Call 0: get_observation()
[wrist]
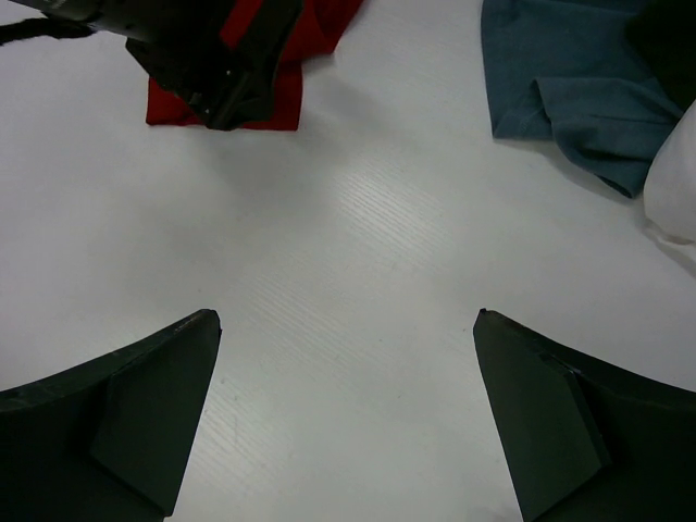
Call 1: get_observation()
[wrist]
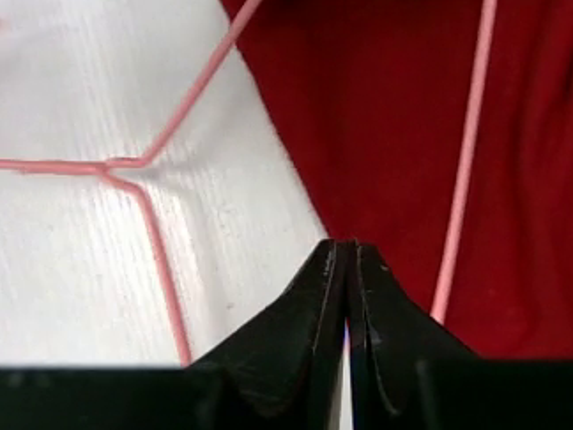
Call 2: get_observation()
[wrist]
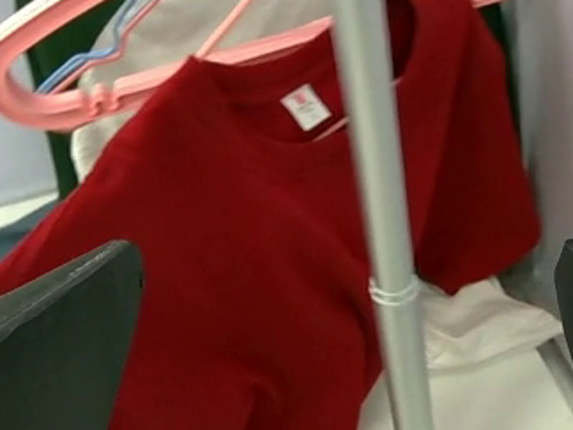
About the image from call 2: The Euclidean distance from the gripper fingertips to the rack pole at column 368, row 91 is 0.123 m.
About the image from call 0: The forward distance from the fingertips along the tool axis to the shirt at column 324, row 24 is 0.332 m.
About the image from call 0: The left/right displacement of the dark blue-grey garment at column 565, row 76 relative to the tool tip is 0.175 m to the right.
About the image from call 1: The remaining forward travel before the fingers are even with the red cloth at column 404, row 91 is 0.107 m.
